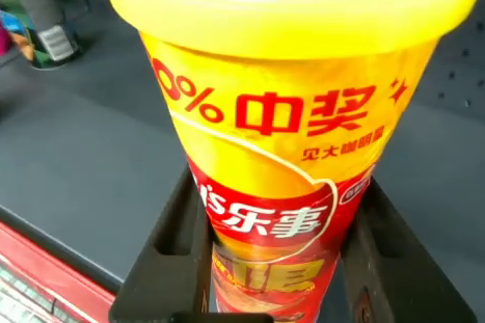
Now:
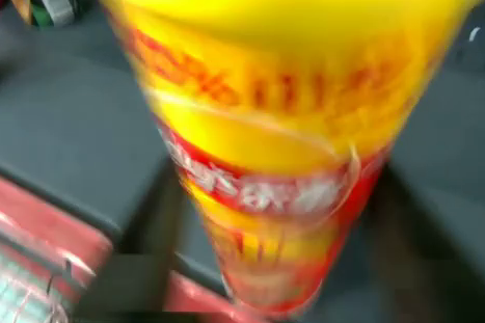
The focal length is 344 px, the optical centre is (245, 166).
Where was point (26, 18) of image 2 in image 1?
[30, 59]
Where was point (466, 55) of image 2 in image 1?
[448, 97]
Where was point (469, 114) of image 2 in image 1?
[449, 156]
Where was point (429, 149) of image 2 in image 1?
[405, 191]
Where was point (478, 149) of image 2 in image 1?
[455, 192]
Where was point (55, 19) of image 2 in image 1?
[56, 61]
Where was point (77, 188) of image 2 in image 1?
[62, 227]
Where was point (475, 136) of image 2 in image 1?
[452, 179]
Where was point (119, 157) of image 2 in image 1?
[105, 196]
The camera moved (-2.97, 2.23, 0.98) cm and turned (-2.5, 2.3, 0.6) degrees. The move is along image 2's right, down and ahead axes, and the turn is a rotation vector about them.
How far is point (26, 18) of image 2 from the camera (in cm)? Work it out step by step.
Match in image 1: (30, 59)
Lens distortion: small
With the camera's turn undone = (30, 59) rotated by (2.5, -2.3, -0.6) degrees = (6, 42)
Shift in y = 42 − 18 = 24 px
Pixels from centre = 42 − 166 = -124 px
Depth = (focal length × move down − pixels from centre × move ahead) / shift = (344 × 2.23 − (-124) × 0.98) / 24 = (767.12 − (-121.52)) / 24 = 888.64 / 24 = 37.0 cm
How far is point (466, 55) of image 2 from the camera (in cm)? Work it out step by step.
Match in image 1: (448, 97)
Lens distortion: small
With the camera's turn undone = (448, 97) rotated by (2.5, -2.3, -0.6) degrees = (431, 81)
Shift in x = 431 − 466 = -35 px
Pixels from centre = 431 − 245 = 186 px
Depth = (focal length × move right − pixels from centre × move ahead) / shift = (344 × (-2.97) − 186 × 0.98) / (-35) = (-1021.68 − 182.28) / (-35) = -1203.96 / (-35) = 34.4 cm
